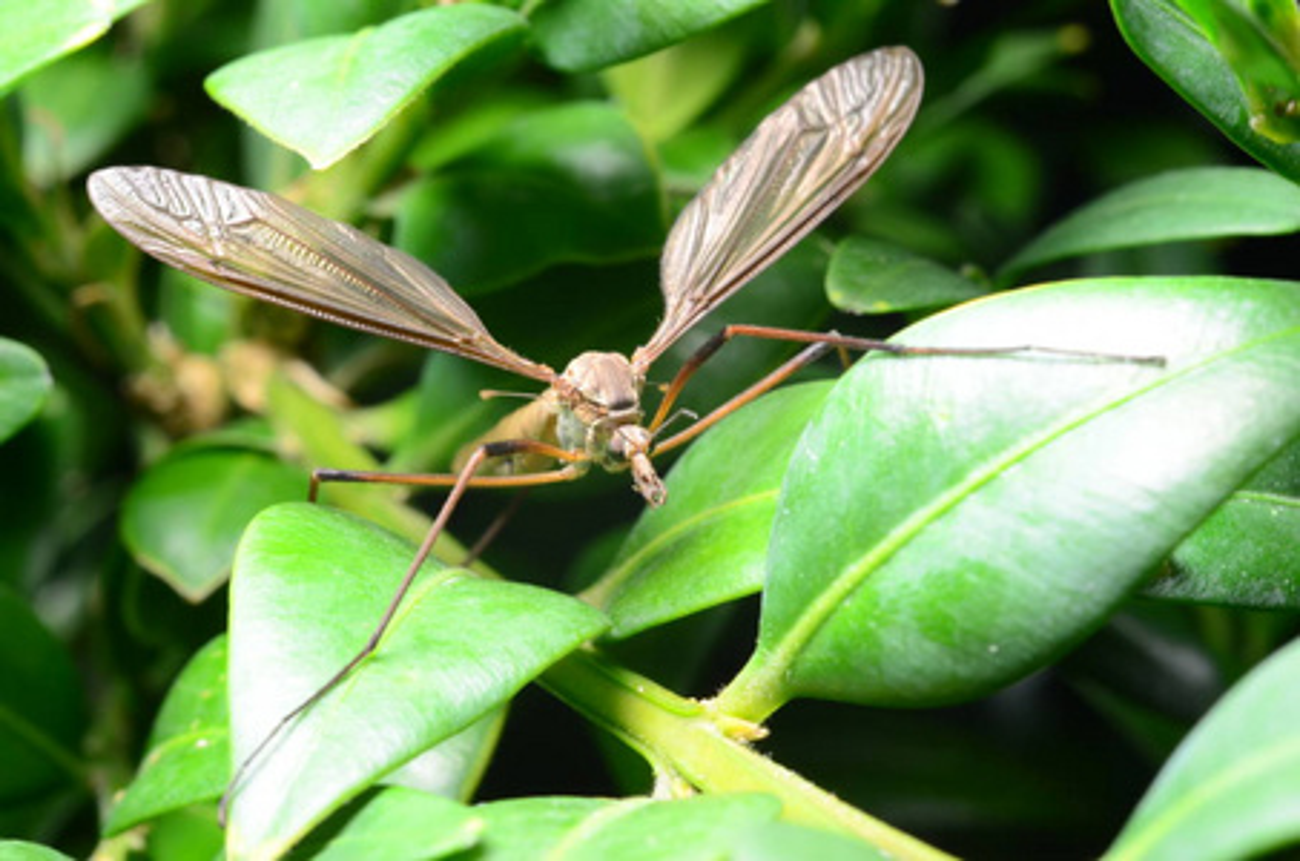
distance from the green leaf near (x=538, y=202) to the crane fly near (x=589, y=386) is roughly 0.8 centimeters
Relative to the camera, the crane fly near (x=589, y=386) sits at a depth of 8.7 centimeters.
